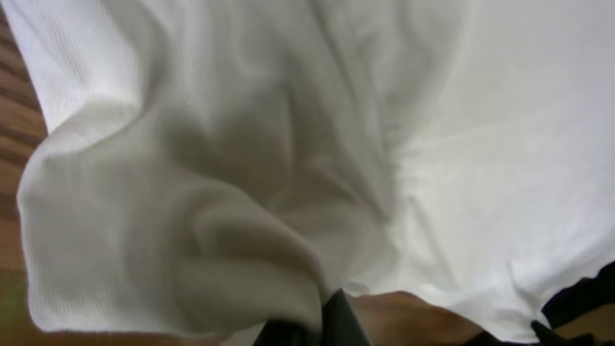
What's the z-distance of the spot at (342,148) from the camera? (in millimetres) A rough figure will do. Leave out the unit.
131
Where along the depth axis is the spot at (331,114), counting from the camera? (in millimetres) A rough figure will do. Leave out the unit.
119
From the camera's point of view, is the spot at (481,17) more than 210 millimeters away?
no
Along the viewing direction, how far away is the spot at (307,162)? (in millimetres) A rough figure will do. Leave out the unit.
130
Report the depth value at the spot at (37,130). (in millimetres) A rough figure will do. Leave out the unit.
86
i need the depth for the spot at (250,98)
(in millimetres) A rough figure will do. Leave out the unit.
106
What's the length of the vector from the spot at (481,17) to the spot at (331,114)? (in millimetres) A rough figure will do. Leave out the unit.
58
